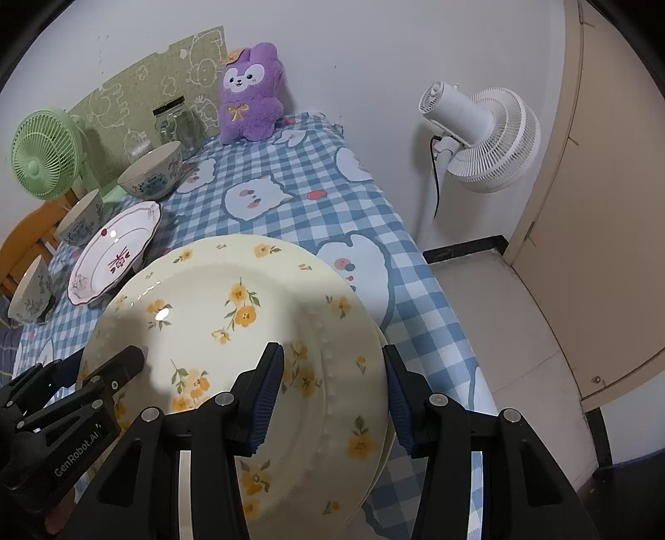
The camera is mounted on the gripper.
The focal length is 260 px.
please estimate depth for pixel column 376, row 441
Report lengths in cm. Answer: Roughly 8.4 cm.
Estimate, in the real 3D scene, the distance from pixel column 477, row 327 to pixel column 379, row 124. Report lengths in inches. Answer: Straight line: 32.7 in.
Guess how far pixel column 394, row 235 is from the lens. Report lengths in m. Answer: The depth is 0.228 m.
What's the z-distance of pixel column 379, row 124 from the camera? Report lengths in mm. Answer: Estimated at 564 mm.
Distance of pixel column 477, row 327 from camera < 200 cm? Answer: yes
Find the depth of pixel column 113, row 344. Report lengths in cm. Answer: Approximately 12.8 cm.
